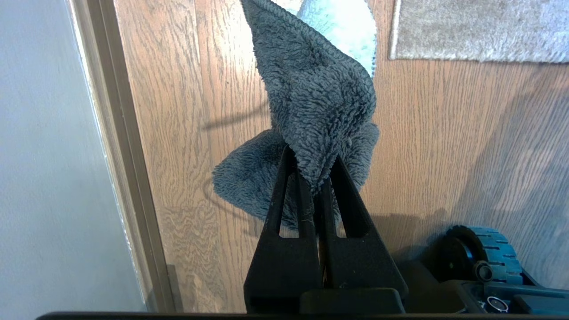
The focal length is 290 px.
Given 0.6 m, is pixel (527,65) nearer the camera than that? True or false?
True
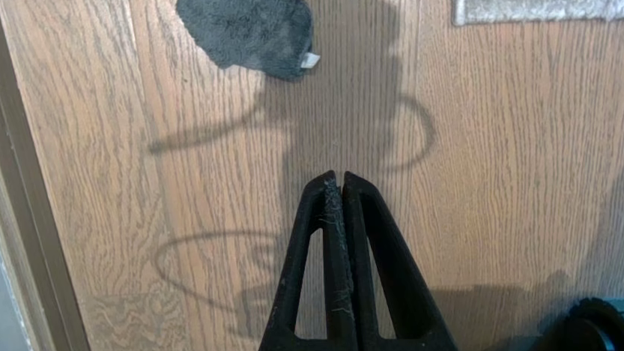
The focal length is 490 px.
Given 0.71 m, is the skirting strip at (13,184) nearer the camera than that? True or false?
True
